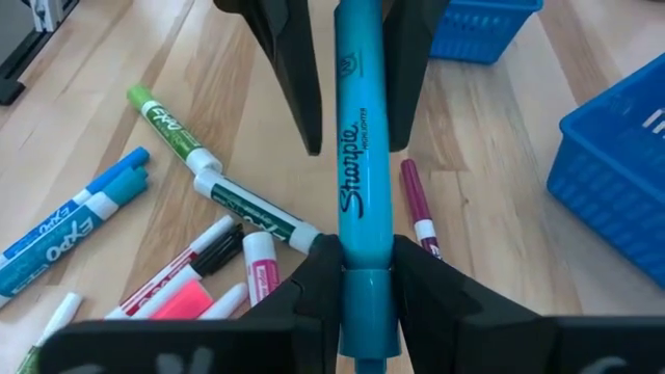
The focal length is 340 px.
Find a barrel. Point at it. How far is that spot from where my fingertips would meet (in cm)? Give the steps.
Where the fingertips would meet: pixel (366, 246), depth: about 10.9 cm
Barrel: pixel (363, 259), depth: about 9.3 cm
Forward = object depth - fingertip depth = 9.3 - 10.9 = -1.6 cm
Right of the fingertips: about -0.2 cm
Down from the fingertips: about 0.1 cm
Straight-line distance = sqrt(forward^2 + right^2 + down^2) = sqrt((-1.6)^2 + (-0.2)^2 + 0.1^2) = 1.6 cm
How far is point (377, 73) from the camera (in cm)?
11.0
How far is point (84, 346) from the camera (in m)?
0.04
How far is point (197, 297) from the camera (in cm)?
18.3
